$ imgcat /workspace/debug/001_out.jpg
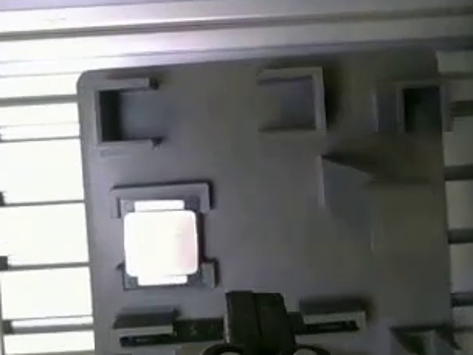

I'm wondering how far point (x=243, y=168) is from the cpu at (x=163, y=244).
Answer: About 0.066 m
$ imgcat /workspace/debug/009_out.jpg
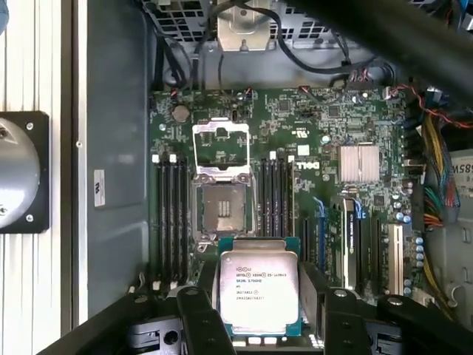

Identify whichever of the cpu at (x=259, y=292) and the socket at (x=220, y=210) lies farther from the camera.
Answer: The socket
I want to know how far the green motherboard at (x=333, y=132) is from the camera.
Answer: About 0.344 m
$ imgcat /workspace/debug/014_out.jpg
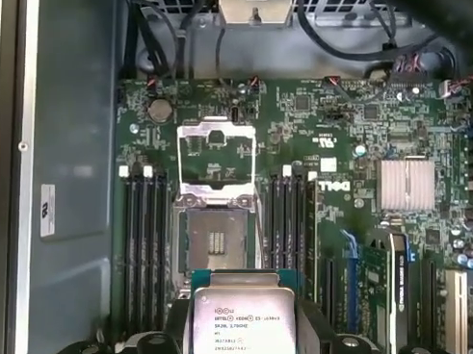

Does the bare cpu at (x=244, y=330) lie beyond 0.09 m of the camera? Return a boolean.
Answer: True
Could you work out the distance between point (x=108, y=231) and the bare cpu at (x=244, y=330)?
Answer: About 0.203 m
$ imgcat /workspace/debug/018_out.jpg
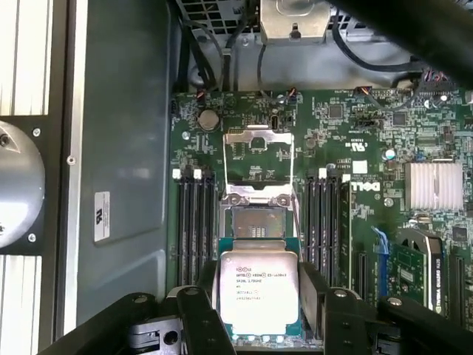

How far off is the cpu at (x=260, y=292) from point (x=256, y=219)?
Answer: About 0.131 m
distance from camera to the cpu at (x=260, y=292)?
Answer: About 0.149 m
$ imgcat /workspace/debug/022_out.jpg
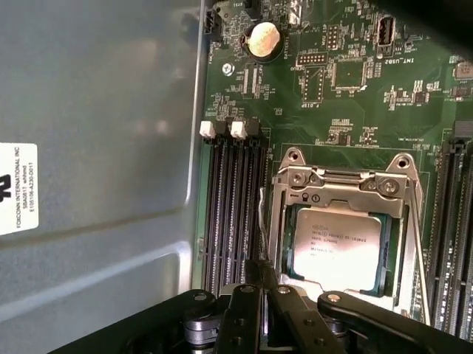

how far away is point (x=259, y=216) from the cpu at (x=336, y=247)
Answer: About 0.047 m
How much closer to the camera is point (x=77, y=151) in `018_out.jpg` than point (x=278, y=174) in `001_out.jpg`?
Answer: 0.227 m
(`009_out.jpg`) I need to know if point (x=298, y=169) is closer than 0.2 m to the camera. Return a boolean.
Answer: False
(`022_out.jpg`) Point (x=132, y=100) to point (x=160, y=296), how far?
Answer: About 0.117 m
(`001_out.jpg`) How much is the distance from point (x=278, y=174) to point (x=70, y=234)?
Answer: About 0.132 m
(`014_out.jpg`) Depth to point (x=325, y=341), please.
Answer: About 0.114 m
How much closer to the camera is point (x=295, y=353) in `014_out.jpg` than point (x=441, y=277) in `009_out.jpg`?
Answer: 0.165 m
